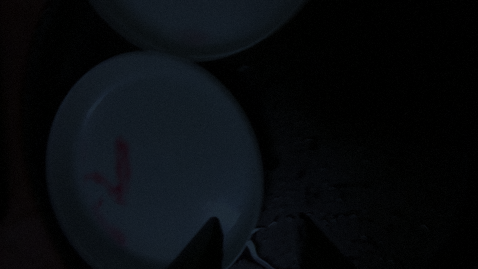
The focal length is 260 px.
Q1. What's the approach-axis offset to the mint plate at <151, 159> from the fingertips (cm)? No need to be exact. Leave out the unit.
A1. 11

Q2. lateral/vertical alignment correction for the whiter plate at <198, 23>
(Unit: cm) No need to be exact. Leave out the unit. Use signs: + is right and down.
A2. (-4, -7)

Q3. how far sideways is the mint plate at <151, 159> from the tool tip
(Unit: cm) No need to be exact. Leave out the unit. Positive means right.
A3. -8

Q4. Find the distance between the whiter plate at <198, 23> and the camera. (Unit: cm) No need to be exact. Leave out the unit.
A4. 19

